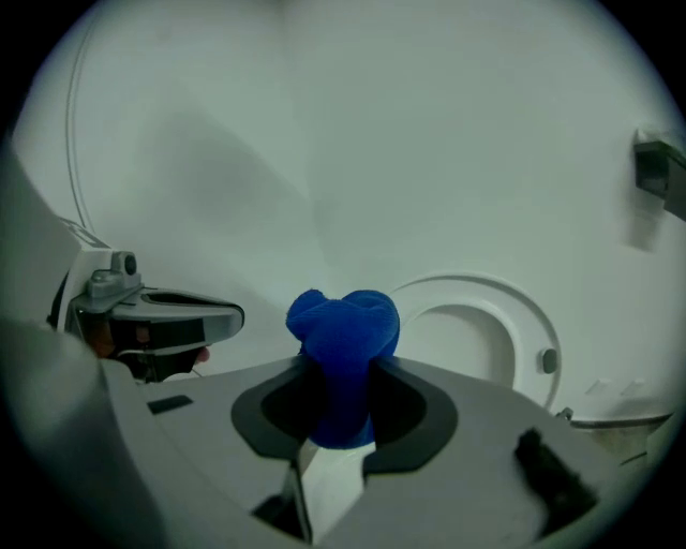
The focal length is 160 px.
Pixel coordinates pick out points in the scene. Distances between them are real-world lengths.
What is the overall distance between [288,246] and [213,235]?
27.2cm

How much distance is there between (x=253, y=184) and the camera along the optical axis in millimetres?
466

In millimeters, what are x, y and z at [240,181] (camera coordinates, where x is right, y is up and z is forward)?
(-340, 295, 434)

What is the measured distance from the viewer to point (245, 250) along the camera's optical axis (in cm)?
49.3

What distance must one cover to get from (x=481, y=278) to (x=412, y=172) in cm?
34.5

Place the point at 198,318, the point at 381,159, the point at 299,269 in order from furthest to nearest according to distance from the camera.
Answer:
the point at 299,269 > the point at 381,159 > the point at 198,318

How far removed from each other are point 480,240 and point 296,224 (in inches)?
24.18

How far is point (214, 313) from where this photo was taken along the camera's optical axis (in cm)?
11.8

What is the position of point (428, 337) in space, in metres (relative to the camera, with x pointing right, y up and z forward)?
(0.126, -0.099, 0.222)

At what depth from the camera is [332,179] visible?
0.528 metres

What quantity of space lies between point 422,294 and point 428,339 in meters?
0.077

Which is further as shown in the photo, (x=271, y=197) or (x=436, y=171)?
(x=271, y=197)

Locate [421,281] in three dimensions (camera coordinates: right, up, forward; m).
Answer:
(0.102, -0.012, 0.205)

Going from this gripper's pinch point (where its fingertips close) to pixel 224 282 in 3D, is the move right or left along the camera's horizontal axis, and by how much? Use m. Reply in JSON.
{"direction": "left", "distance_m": 0.382}

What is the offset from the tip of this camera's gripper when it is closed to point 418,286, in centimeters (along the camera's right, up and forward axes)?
(10.7, 3.3, 10.4)

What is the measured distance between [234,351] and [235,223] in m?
0.447

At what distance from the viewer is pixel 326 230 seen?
25.55 inches

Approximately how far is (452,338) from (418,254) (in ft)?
0.980

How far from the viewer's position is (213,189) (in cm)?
38.1

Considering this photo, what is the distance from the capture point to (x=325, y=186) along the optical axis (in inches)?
22.08

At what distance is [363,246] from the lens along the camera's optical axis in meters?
0.565

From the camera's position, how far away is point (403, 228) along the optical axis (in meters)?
0.451

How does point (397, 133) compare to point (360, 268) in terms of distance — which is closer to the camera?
point (397, 133)

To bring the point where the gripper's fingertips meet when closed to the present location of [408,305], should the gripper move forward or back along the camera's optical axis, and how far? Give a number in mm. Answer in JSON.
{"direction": "forward", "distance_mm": 120}

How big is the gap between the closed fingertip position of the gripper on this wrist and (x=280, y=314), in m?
0.594

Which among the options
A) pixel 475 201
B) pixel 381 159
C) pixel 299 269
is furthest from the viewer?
pixel 299 269

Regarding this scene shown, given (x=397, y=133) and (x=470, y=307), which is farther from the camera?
(x=397, y=133)
